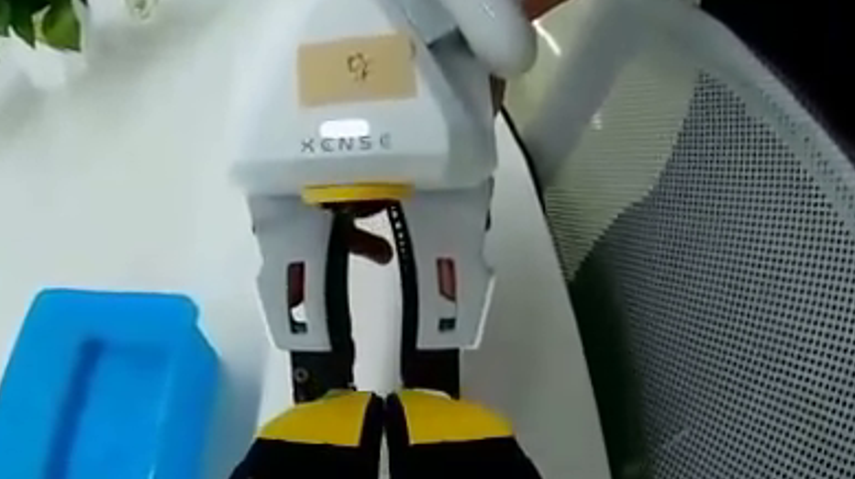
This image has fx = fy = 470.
camera range to the yellow sticker near (350, 69): 10cm
dist the blue container near (104, 400) to the yellow sticker near (350, 69): 26cm
